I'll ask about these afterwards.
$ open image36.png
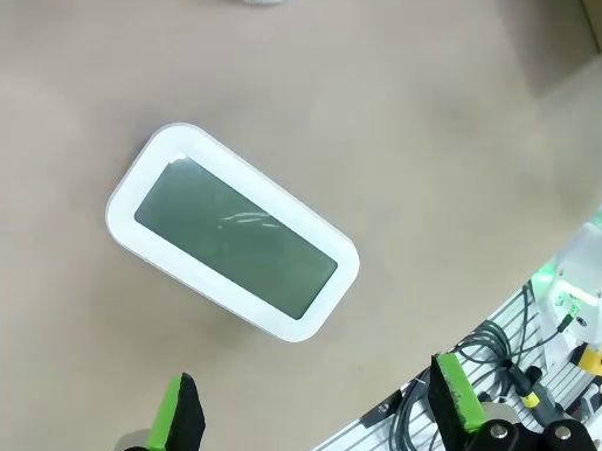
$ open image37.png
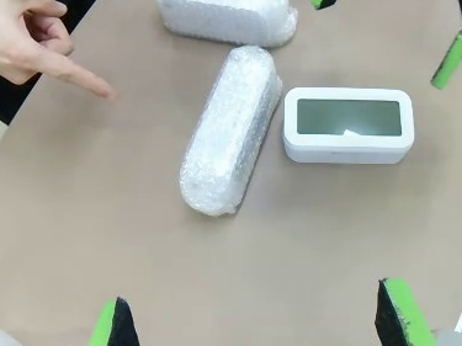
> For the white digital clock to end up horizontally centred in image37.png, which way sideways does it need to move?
Left
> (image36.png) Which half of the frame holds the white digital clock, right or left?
Left
